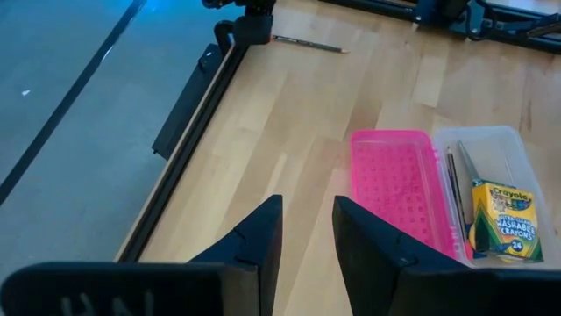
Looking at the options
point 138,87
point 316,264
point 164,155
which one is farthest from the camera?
point 138,87

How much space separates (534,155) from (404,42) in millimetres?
306

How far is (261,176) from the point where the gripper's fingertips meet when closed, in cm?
37.6

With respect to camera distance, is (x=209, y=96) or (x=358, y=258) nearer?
(x=358, y=258)

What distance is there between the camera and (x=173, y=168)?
0.480 meters

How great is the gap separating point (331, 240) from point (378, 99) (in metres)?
0.271

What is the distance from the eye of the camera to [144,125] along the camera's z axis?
5.004ft

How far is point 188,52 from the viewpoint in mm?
1690

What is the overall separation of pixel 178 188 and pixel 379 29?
19.86 inches

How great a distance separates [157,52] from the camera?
1.699 meters

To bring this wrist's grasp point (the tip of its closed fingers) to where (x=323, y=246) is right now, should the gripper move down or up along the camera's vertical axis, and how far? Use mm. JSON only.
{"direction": "down", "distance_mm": 112}

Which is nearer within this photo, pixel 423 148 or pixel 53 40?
pixel 423 148

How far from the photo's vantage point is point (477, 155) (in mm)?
461

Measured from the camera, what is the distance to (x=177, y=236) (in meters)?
0.453

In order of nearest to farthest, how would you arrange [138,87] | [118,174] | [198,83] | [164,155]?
[164,155] → [198,83] → [118,174] → [138,87]

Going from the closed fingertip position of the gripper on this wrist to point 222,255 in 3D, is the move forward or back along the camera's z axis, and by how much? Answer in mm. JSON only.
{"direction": "back", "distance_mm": 48}

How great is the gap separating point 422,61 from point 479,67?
10.7 cm

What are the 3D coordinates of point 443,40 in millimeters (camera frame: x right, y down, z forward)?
(324, -242, 566)

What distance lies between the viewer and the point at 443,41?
565 mm

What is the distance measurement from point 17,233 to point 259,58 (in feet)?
5.092

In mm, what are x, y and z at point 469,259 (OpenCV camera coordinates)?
(269, 142, 405)

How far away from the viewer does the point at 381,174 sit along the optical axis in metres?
0.467

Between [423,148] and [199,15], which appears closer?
[423,148]

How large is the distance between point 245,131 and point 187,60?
4.487 ft

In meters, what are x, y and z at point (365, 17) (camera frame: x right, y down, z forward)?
(0.176, -0.303, 0.598)

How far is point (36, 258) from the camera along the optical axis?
1306mm

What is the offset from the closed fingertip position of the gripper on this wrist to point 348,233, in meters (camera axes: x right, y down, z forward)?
(0.010, 0.003, -0.024)
